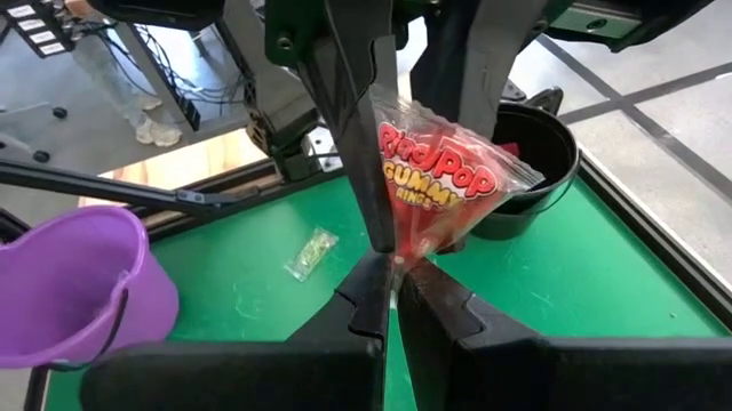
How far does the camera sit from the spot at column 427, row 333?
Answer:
I'd say 7.3 cm.
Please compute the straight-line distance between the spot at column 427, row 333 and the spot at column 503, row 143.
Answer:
Around 45.4 cm.
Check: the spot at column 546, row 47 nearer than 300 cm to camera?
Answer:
yes
